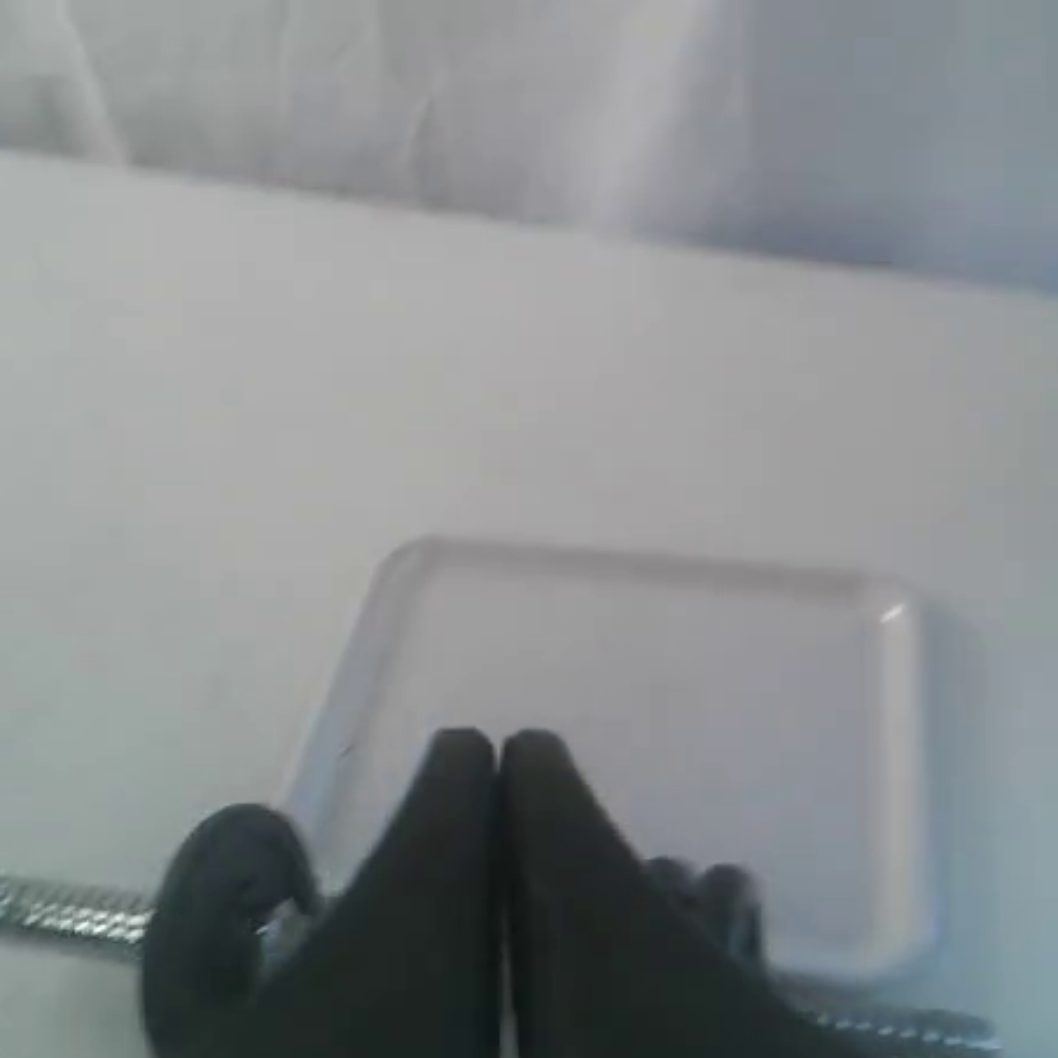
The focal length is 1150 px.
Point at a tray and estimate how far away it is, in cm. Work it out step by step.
Position in the image: (669, 678)
Endpoints: (329, 686), (927, 792)
Span in the image = sqrt((927 - 329)^2 + (792 - 686)^2) = 607 px
Physical span: about 26.6 cm
Distance = focal length * physical span / span in the image = 1150 * 26.6 / 607 = 50.4 cm
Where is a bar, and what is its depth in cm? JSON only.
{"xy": [64, 914], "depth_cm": 47.1}
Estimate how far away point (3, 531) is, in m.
0.648
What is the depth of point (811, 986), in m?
0.429
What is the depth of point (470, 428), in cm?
66.3
